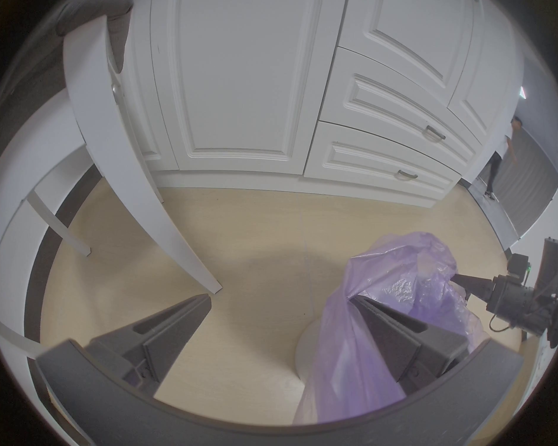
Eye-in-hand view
- How far is it from the point at (220,266) over to the point at (247,182)? Answer in cm.
- 28.7 cm
- How far does the point at (155,256) sit from the point at (321,255)? Answer in cm.
- 46.0 cm
- Depth estimate for the point at (155,256), please. Answer in cm.
- 34.3 cm
